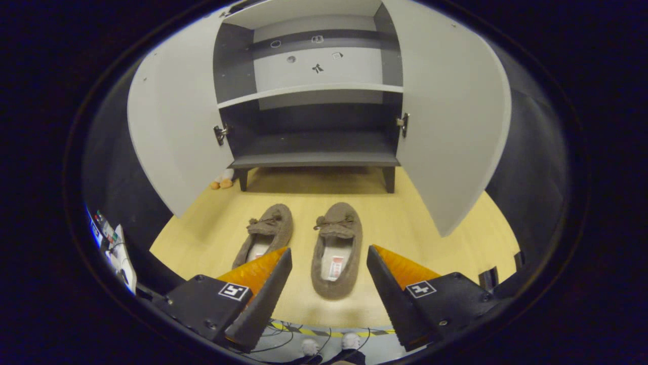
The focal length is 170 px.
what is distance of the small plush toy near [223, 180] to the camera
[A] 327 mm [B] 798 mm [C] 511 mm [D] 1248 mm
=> [C]
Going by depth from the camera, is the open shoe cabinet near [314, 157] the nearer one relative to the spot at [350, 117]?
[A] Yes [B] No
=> [A]
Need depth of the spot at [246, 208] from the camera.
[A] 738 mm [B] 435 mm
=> [B]
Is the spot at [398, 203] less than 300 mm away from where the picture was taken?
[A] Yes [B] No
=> [B]
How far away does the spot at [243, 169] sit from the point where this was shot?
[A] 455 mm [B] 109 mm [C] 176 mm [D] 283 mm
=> [A]
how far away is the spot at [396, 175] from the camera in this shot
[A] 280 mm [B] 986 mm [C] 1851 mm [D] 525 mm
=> [D]
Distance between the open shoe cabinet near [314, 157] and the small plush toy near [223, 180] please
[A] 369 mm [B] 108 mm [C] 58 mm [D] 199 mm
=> [A]
